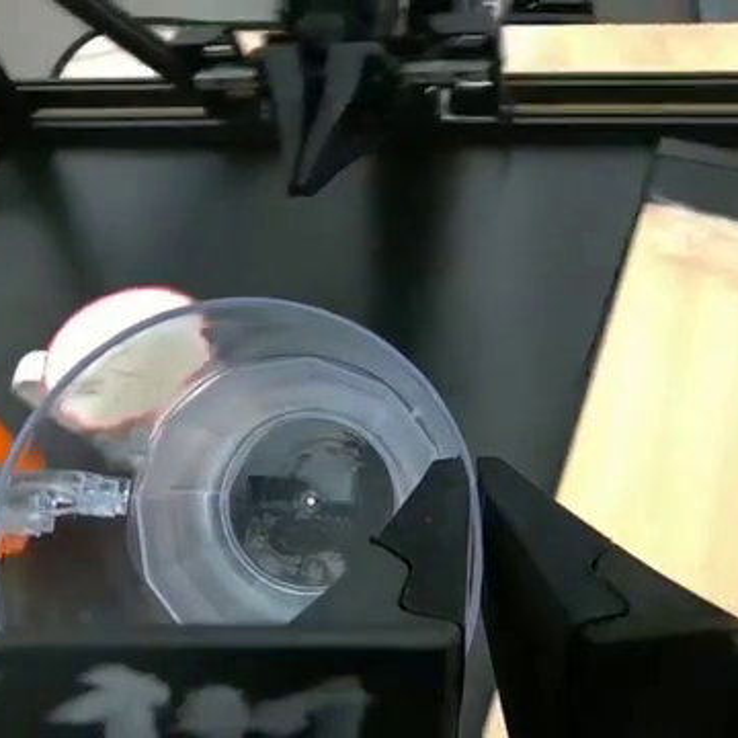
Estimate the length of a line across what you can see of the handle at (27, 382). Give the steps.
Physical size ~ 2.7 cm
Opposite edges: (26, 404), (29, 353)
Size in pixels = sqrt((29 - 26)**2 + (404 - 353)**2) = 51 px
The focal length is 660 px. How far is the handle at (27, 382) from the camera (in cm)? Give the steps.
Distance = focal length * physical size / size in pixels = 660 * 2.7 / 51 = 34.9 cm
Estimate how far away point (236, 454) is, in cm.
16.3
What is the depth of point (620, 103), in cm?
55.6
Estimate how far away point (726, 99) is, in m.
0.553
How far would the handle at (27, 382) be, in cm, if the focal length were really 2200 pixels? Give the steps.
Distance = focal length * physical size / size in pixels = 2200 * 2.7 / 51 = 116.5 cm
